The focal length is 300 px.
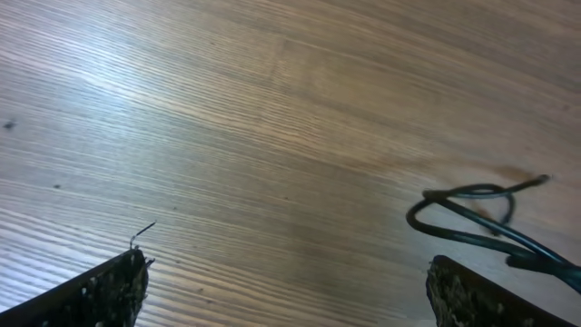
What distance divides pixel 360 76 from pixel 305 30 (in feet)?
0.230

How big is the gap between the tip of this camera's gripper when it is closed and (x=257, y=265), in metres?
0.196

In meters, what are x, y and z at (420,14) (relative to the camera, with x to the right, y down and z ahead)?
(0.132, -0.153, 0.298)

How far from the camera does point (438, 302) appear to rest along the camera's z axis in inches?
3.51

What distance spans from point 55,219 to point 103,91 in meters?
0.120

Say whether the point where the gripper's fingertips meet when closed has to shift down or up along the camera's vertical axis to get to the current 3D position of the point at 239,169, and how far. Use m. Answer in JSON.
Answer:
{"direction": "up", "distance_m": 0.029}

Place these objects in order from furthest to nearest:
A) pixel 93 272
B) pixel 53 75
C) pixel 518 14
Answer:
pixel 518 14, pixel 53 75, pixel 93 272

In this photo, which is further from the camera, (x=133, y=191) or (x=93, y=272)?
(x=133, y=191)

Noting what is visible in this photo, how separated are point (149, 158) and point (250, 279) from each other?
0.477 ft

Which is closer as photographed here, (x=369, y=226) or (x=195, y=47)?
(x=195, y=47)

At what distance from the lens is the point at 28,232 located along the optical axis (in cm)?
25.3

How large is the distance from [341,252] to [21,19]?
1.165ft

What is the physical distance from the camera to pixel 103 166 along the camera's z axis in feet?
0.856

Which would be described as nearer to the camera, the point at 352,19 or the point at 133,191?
the point at 133,191

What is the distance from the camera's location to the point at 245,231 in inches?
10.91

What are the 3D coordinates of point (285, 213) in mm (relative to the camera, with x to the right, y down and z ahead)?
(-5, 46, 282)

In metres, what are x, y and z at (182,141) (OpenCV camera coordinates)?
(-0.099, -0.021, 0.270)

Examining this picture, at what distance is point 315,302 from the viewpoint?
0.286 meters

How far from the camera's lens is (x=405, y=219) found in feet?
0.975

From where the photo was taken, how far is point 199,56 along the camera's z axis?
0.272 meters

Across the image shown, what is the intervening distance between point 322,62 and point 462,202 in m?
0.204

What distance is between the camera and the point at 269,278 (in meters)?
0.280

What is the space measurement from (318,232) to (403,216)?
8.9 centimetres

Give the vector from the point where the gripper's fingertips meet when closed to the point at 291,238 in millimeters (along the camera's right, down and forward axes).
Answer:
(2, 37, 187)

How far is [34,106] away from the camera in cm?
25.4

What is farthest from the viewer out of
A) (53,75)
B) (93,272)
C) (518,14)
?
(518,14)

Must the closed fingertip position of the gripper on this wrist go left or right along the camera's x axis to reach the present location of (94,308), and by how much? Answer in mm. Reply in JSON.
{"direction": "left", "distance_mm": 47}
